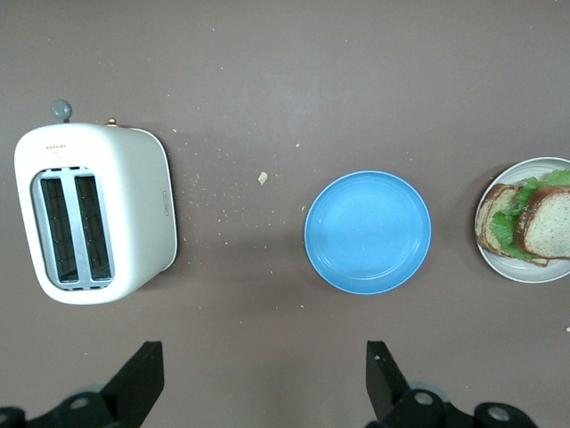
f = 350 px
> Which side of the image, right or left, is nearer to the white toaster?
left
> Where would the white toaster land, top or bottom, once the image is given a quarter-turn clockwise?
top
